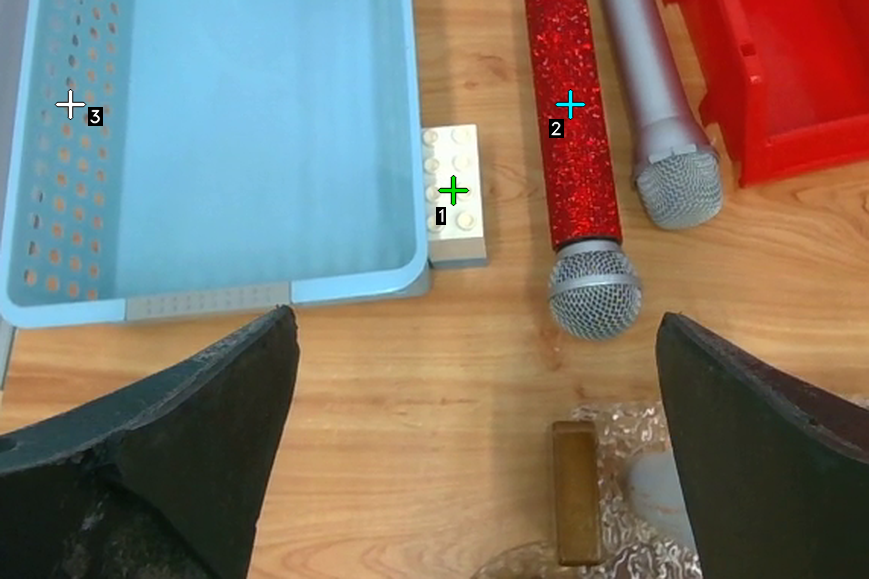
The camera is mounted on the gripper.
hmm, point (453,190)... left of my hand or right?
left
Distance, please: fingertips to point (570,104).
around 25.1cm
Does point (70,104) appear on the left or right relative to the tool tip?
left
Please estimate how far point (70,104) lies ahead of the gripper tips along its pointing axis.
around 22.0cm
